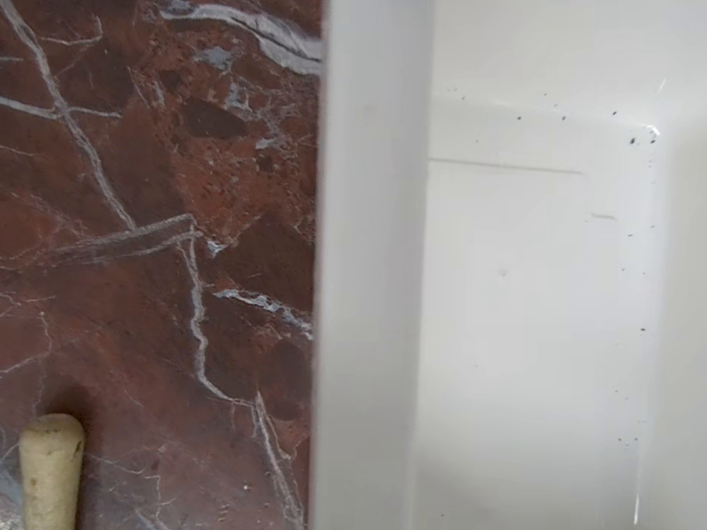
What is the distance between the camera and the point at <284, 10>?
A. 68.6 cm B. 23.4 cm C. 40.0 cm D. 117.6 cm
B
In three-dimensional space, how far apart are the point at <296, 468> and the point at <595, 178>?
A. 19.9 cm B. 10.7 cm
A
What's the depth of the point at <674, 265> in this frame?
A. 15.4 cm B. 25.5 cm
B
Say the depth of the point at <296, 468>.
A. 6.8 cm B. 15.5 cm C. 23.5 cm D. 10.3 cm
C
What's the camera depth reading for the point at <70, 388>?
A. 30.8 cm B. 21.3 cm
B
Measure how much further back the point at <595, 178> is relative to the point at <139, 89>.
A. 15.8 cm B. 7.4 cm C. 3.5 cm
C
